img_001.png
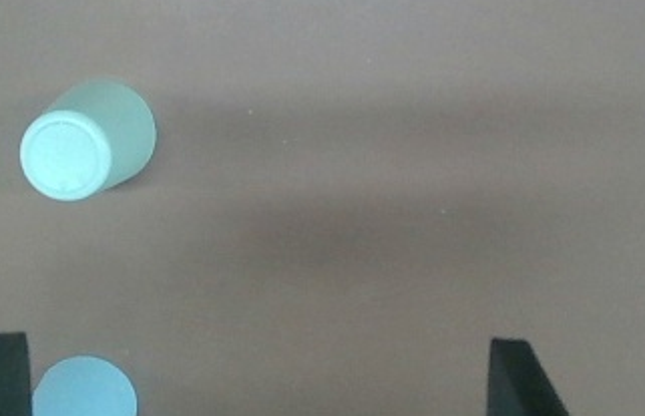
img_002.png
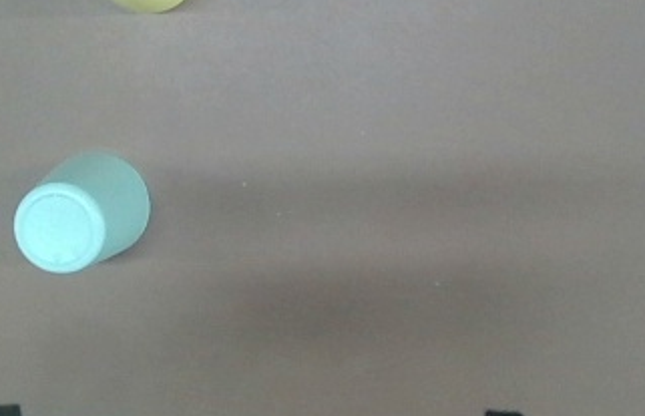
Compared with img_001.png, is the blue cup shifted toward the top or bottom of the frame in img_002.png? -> bottom
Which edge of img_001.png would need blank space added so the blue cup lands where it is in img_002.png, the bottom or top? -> top
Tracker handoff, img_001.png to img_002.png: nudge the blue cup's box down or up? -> down
